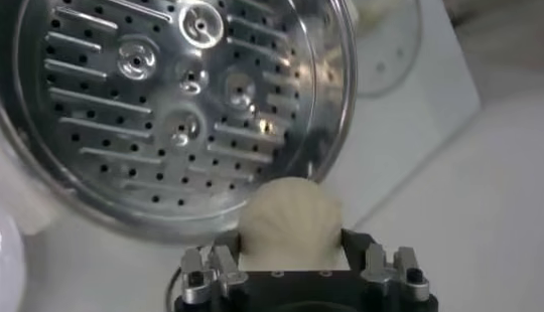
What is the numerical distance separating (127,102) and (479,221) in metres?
0.477

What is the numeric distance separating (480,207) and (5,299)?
630 mm

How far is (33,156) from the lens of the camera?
0.233 metres

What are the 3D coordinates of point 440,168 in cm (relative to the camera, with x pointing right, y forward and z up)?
(32.1, 62.2, -2.4)

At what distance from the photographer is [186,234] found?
279 millimetres

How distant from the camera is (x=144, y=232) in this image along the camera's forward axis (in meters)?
0.249

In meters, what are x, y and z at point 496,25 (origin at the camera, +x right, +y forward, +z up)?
(0.840, 1.226, 0.488)

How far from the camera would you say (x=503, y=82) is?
31.35 inches

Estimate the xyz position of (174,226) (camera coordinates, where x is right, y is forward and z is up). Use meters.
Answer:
(-0.085, 0.290, -0.062)

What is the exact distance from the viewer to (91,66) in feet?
0.985

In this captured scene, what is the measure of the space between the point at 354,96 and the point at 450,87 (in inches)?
18.58

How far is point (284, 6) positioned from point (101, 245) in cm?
37.4

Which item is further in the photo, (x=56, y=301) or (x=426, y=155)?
(x=426, y=155)

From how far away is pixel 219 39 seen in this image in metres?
0.342

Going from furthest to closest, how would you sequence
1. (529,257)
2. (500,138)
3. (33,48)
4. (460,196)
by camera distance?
(500,138)
(460,196)
(529,257)
(33,48)

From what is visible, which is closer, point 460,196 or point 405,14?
point 460,196

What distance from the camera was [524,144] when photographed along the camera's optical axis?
0.557 metres

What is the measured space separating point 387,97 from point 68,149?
20.70 inches

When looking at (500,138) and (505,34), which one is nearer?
(500,138)

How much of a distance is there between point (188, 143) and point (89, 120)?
0.090m

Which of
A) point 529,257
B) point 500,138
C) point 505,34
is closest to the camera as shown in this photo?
point 529,257

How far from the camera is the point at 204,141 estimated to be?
34.2 centimetres

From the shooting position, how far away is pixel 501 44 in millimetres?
1023
